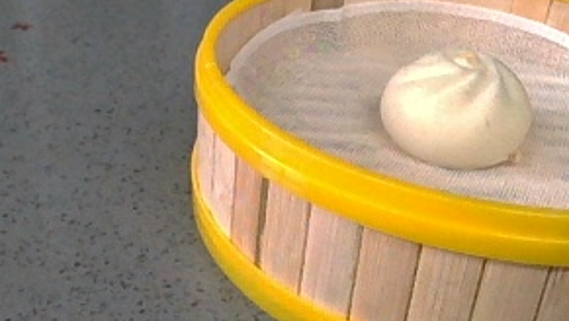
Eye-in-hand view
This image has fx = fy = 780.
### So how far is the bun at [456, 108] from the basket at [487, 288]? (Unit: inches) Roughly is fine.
It's about 4 in.

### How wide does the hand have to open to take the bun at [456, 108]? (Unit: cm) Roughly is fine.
Around 6 cm, I'd say.

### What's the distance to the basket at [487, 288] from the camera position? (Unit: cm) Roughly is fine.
Approximately 22 cm.

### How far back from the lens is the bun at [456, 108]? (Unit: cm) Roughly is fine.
I'd estimate 29 cm.

